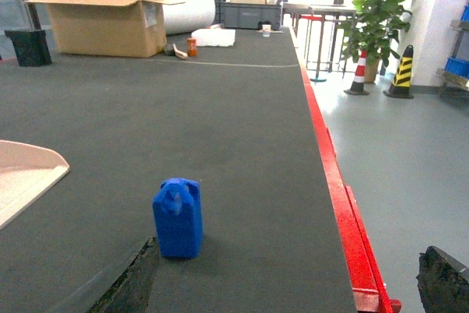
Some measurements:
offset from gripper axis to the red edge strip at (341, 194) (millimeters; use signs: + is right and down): 130, 230
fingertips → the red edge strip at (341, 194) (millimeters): 443
